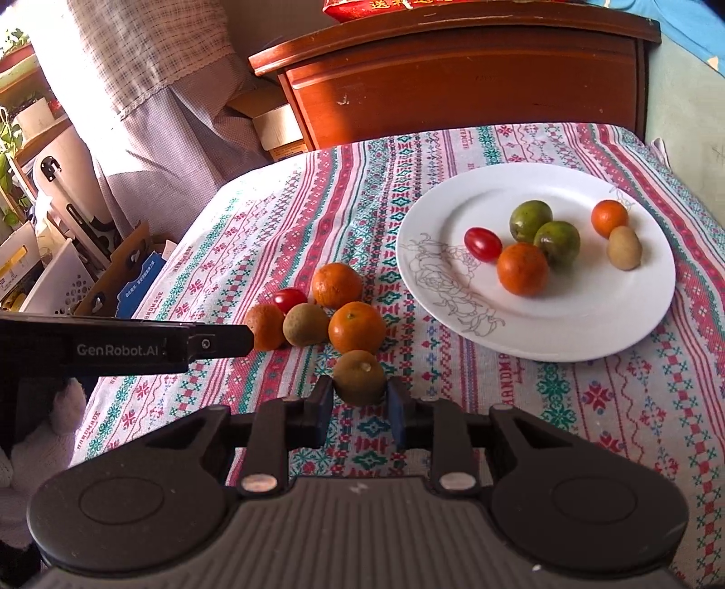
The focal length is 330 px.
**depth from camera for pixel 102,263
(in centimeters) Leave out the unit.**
64

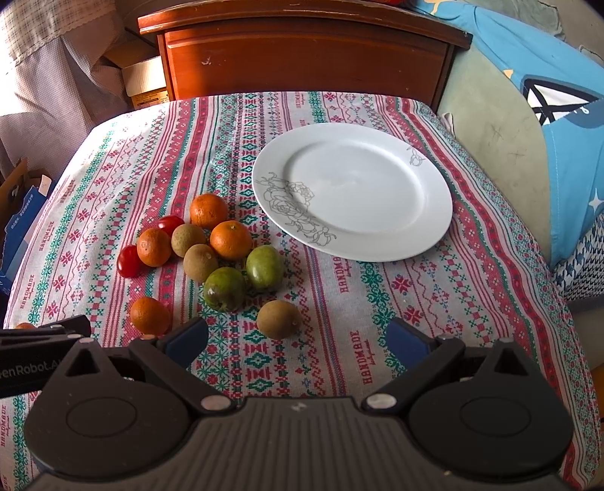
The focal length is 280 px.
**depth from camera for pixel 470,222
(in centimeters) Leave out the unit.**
24

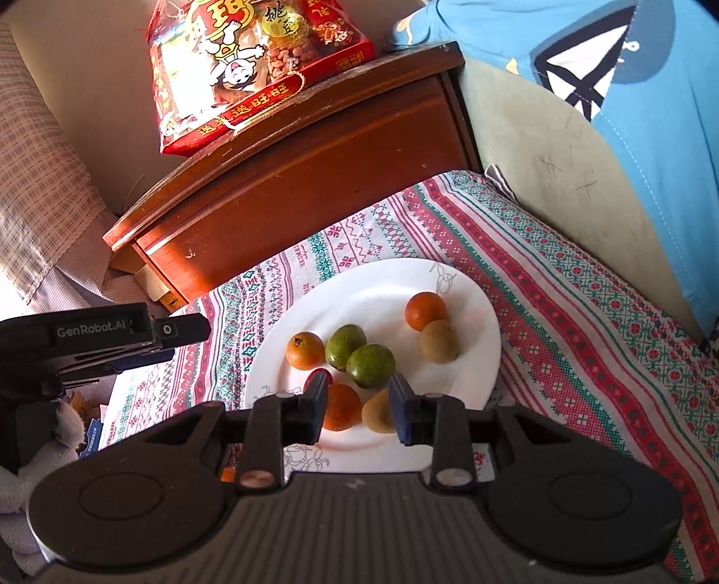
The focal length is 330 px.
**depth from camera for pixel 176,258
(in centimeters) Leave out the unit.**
39

